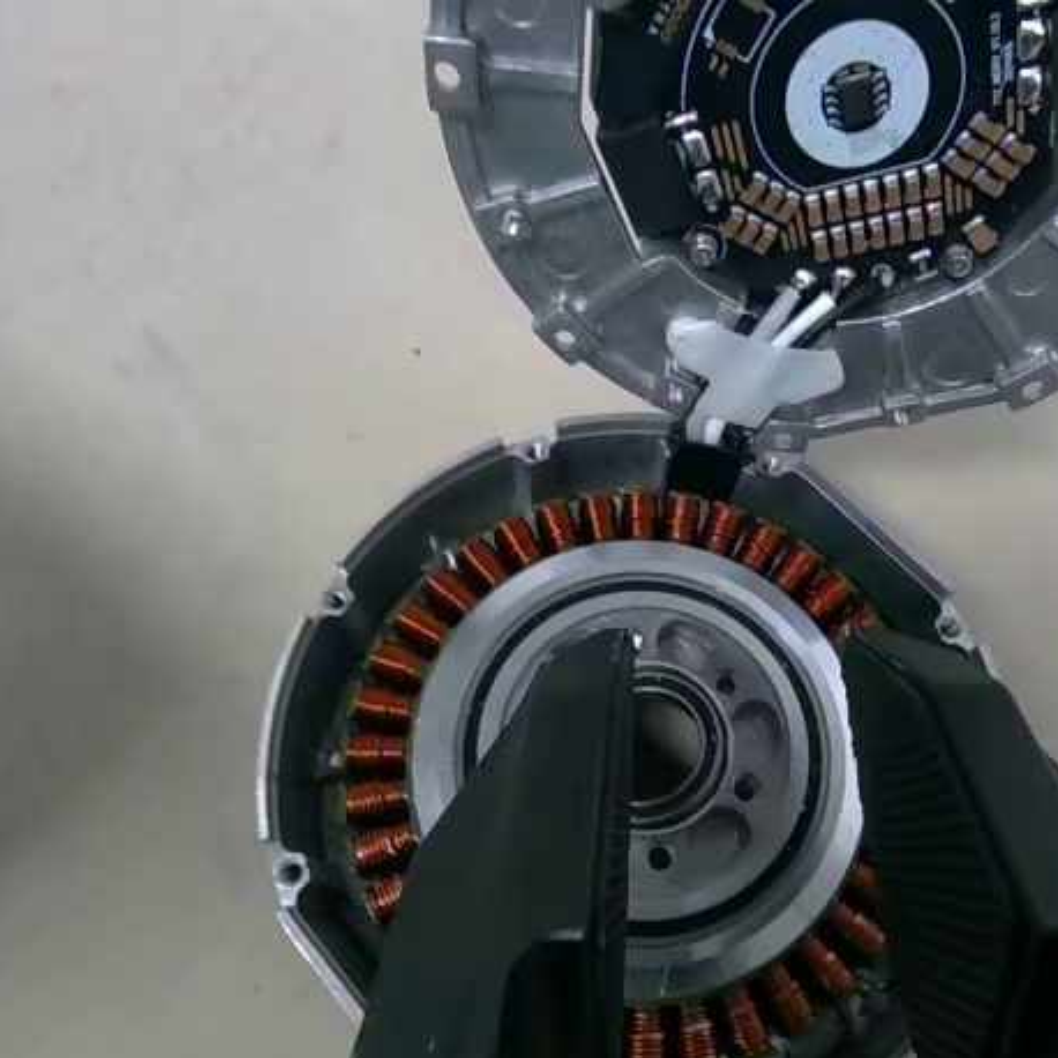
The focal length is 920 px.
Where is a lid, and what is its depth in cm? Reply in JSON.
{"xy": [874, 188], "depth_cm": 10.9}
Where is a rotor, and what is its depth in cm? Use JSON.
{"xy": [677, 749], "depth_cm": 11.9}
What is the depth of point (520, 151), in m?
0.104
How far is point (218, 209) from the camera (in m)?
0.176
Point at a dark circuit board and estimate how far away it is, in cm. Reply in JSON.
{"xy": [848, 105], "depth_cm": 10.3}
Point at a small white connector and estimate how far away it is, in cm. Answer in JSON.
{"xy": [751, 373], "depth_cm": 12.2}
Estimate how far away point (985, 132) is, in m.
0.104
